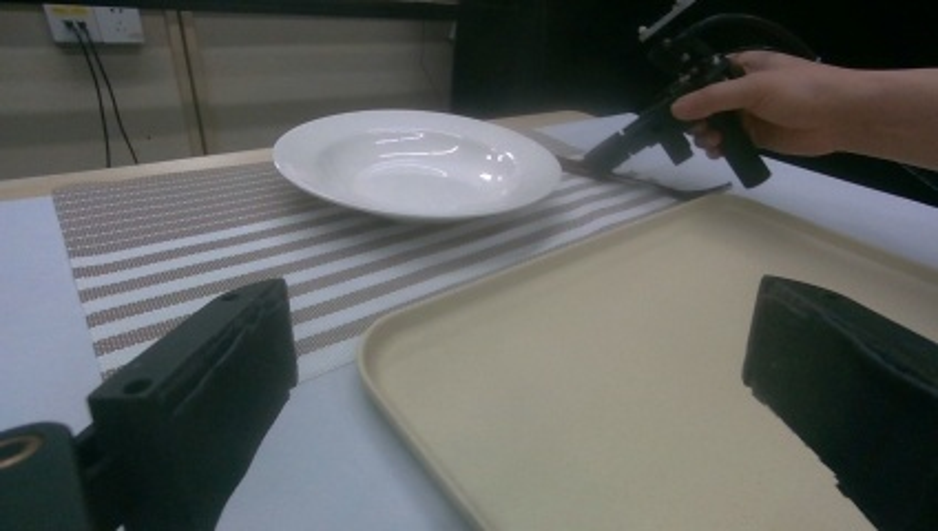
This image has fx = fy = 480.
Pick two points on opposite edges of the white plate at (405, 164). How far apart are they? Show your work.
True span ≈ 20.6 cm
Edges: (277, 165), (558, 165)
Span in the image = 558 - 277 = 281 px
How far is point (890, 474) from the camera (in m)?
0.063
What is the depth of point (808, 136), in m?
0.369
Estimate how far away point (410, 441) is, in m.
0.178
